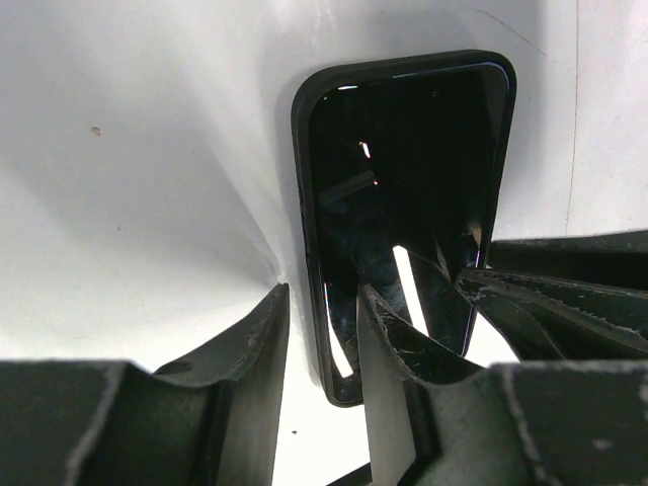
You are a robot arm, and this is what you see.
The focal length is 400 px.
Q1. how much further does the gripper need to advance to be level with the phone seen at (405, 172)
A1. ~1.8 cm.

Q2. Do you need to move left to be aligned with the phone seen at (405, 172)? Yes or no?
A2. No.

